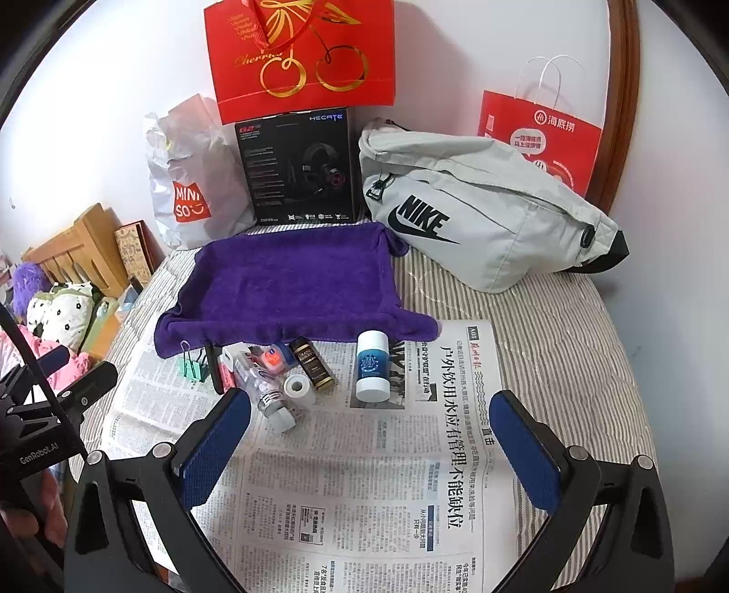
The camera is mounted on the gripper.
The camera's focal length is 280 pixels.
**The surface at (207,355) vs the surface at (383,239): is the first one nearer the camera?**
Yes.

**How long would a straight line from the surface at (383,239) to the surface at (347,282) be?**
92 mm.

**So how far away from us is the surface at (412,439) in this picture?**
263 mm.

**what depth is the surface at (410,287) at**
414 mm.

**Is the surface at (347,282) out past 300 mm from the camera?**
Yes.

